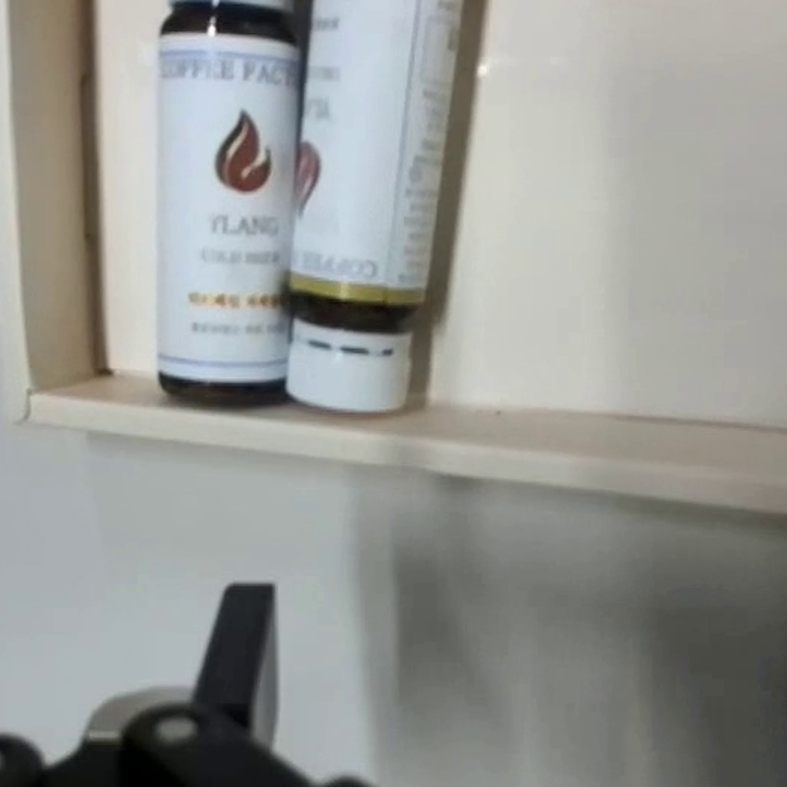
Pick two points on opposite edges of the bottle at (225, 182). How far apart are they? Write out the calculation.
Physical size ≈ 2.3 cm
Edges: (157, 182), (290, 183)
Size in the image = sqrt((290 - 157)^2 + (183 - 182)^2) = 133 px
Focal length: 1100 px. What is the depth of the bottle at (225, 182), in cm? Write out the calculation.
Distance from the camera = focal length * physical size / size in the image = 1100 * 2.3 / 133 = 19.0 cm
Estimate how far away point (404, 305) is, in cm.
18.9
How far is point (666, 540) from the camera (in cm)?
20.8
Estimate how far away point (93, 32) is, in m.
0.20
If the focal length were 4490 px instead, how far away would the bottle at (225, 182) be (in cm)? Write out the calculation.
Distance from the camera = focal length * physical size / size in the image = 4490 * 2.3 / 133 = 77.6 cm
